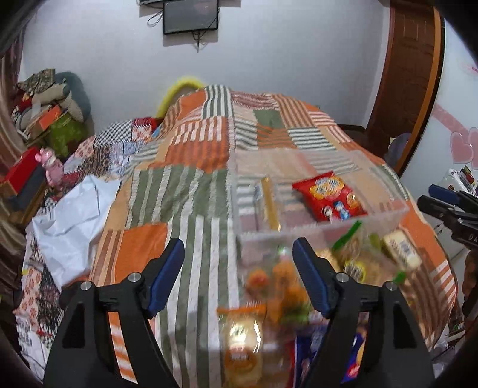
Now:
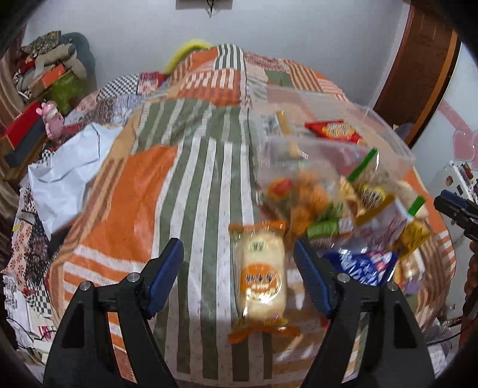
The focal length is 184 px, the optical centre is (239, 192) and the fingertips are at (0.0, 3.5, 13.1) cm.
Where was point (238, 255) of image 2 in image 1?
[224, 336]
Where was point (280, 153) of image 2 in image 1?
[260, 244]
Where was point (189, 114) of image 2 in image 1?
[176, 186]
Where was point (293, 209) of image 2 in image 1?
[270, 300]
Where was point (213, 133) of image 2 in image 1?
[200, 207]
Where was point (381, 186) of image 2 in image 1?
[363, 260]
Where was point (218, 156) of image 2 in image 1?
[206, 235]
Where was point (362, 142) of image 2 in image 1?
[351, 197]
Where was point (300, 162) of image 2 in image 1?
[280, 248]
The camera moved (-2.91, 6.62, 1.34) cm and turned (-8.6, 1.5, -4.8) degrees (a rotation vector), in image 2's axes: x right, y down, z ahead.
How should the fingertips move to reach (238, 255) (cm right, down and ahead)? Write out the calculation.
In image 1: (224, 336)
Lens distortion: too large to triangulate
Estimated depth ≈ 14.5 cm
Right of the camera ≈ -0.1 cm
Down from the camera ≈ 5.2 cm
From the fingertips = (right, down, depth) - fingertips = (-0.1, 5.2, 14.5) - (0.0, 3.5, 13.1) = (-0.1, 1.7, 1.4) cm
Would closing now pinch that exact spot? no
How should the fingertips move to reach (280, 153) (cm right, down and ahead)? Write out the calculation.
In image 1: (260, 244)
Lens distortion: small
With the camera's turn undone = (260, 244) rotated by (8.6, -1.5, 4.8) degrees = (251, 216)
Parallax in y = 216 - 153 = 63 px
Pixels from centre = 216 - 192 = 24 px
Depth = (focal length × move down - pixels from centre × move ahead) / parallax = (184 × 6.62 - 24 × 1.34) / 63 = (1218.08 - 32.16) / 63 = 1185.92 / 63 = 18.8 cm
Right of the camera ≈ 4.3 cm
Down from the camera ≈ -4.2 cm
From the fingertips = (right, down, depth) - fingertips = (4.3, -4.2, 18.8) - (0.0, 3.5, 13.1) = (4.3, -7.7, 5.7) cm
Would closing now pinch that exact spot? no
